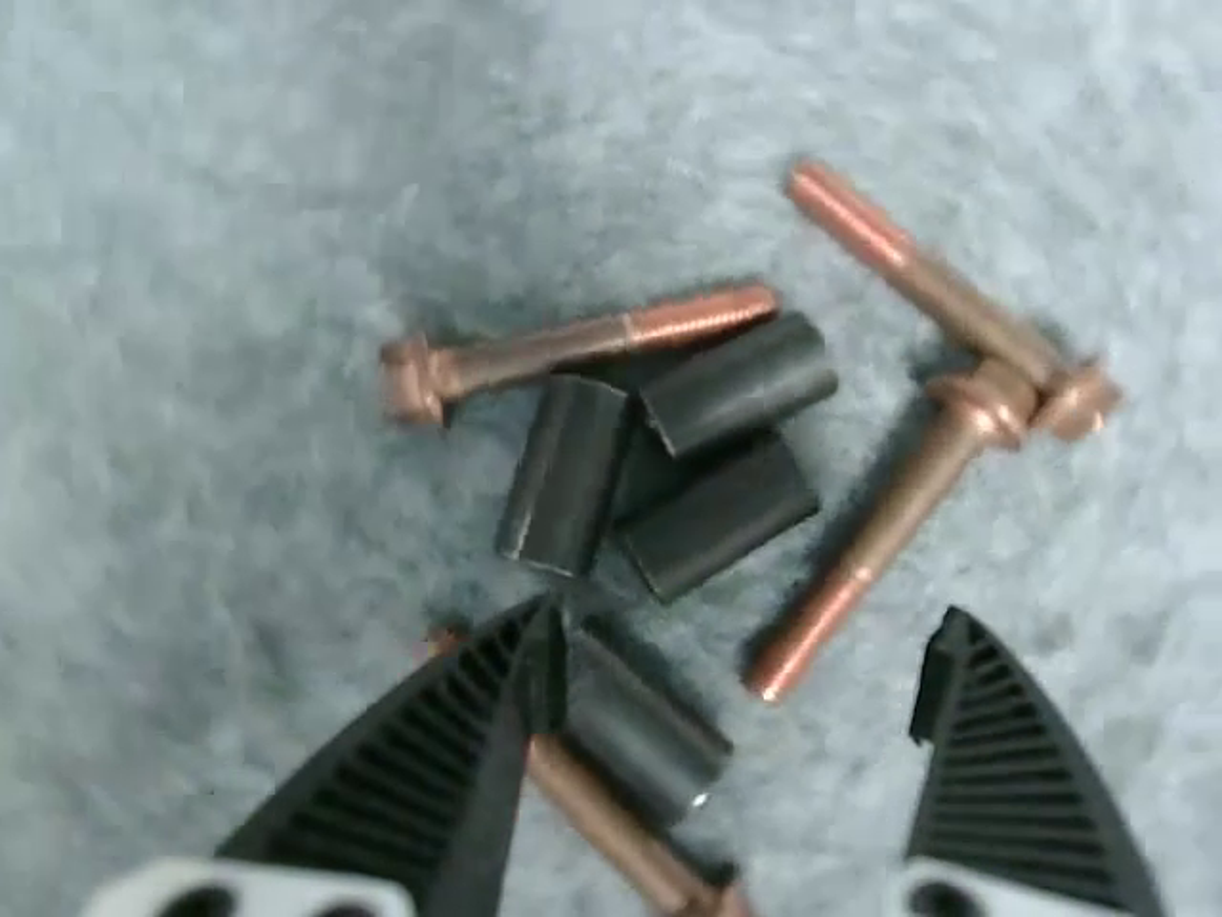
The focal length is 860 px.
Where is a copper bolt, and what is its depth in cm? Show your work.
Location: (426, 377)
Edges: (386, 385), (715, 335)
Apparent size = √((715 - 386)² + (385 - 335)²) = 333 px
Real size ≈ 6.1 cm
Distance = focal length × real size / apparent size = 860 × 6.1 / 333 = 15.8 cm
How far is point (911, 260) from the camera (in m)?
0.163
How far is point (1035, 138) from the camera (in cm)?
17.6
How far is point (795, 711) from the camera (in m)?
0.156
